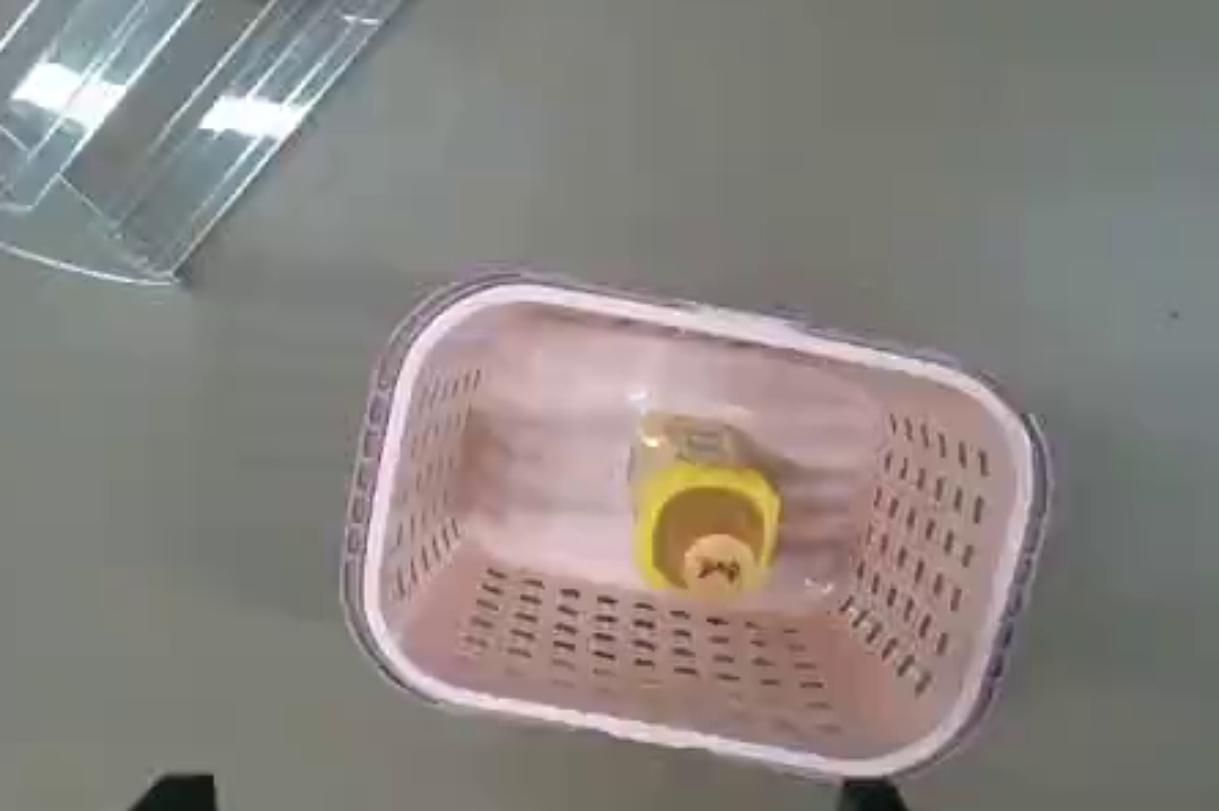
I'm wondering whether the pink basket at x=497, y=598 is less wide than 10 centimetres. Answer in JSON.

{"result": false}

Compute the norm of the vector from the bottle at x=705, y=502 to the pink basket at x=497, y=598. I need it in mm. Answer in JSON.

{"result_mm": 154}

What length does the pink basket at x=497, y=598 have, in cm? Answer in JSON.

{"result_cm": 29.5}

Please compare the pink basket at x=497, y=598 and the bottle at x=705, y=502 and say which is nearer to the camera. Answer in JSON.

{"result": "bottle"}

